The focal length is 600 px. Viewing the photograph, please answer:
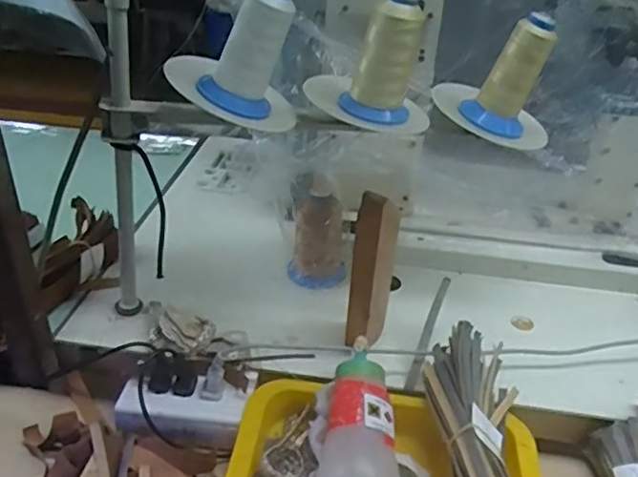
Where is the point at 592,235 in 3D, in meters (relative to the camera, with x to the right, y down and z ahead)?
(0.353, -0.004, 0.778)

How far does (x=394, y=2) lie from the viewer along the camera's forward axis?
53.0 centimetres

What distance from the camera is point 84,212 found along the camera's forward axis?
28.87 inches

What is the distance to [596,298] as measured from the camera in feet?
2.33

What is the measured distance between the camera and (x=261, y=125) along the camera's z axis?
1.867 ft

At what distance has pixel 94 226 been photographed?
69.5cm

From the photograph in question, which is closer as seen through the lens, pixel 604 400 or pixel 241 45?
pixel 241 45

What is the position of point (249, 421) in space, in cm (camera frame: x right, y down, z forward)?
(-6.1, 16.1, 53.0)

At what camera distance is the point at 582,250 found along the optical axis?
2.445 ft

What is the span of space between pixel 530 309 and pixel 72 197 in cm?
55.1

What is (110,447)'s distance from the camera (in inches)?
20.88

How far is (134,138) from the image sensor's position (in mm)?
572

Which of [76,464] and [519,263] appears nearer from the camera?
[76,464]

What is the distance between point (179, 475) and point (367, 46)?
0.41 m

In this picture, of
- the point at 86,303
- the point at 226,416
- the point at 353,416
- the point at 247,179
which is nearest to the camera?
the point at 353,416

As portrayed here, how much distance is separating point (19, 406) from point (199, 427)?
19.3 cm

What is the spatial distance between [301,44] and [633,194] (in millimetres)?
472

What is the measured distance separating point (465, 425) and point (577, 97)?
449 mm

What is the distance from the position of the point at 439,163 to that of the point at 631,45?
294 millimetres

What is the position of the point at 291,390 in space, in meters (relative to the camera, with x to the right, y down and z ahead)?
(-0.026, 0.144, 0.569)

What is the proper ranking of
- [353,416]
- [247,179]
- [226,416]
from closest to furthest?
[353,416] → [226,416] → [247,179]

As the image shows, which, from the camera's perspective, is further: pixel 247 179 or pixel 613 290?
pixel 247 179

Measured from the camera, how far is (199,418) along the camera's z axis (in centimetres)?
54.5
